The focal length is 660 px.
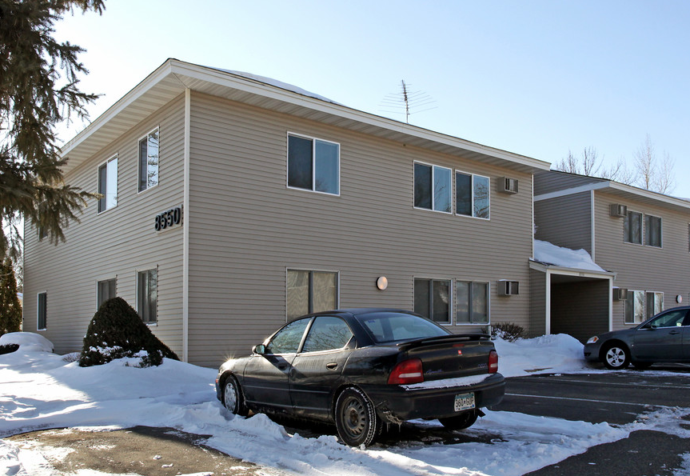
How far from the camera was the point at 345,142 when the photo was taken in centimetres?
1617

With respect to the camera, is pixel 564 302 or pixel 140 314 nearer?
pixel 140 314

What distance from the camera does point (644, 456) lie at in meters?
5.94

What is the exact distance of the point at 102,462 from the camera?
19.9 ft

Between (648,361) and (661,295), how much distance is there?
40.9ft

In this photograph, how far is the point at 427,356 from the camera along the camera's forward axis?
254 inches

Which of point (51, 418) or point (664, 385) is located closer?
point (51, 418)

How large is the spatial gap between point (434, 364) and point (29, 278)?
22414 mm

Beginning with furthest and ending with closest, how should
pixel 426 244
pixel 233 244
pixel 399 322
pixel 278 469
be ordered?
pixel 426 244, pixel 233 244, pixel 399 322, pixel 278 469

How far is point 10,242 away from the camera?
10.9m

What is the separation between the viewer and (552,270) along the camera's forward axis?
19.9m

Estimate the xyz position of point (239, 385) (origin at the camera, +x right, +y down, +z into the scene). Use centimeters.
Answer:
(-134, 186, 850)

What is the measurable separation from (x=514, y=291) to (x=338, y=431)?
14.0 meters

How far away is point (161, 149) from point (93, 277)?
561 centimetres

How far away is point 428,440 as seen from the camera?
22.2ft

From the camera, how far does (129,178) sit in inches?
648

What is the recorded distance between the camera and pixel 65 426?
26.7 ft

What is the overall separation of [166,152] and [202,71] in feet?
7.37

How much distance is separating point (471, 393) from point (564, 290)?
17931 mm

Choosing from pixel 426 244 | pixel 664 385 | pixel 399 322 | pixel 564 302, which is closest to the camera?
pixel 399 322

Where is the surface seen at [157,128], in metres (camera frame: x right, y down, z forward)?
(-4.18, -2.45, 15.05)

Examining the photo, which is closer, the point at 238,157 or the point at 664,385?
the point at 664,385

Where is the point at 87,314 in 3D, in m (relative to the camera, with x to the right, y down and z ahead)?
(-7.06, 2.08, 18.57)
